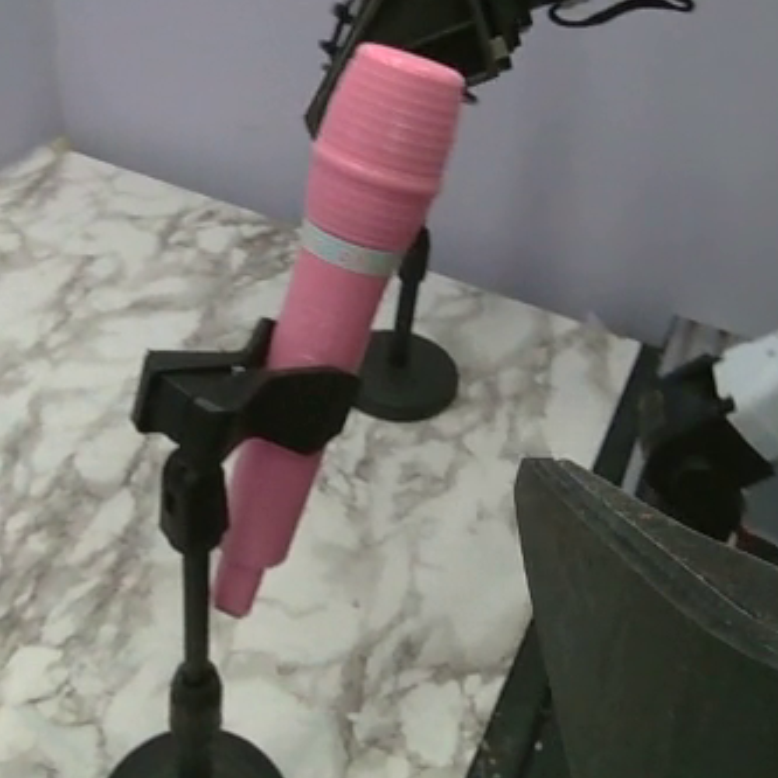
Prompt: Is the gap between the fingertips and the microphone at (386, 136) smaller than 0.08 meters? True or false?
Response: false

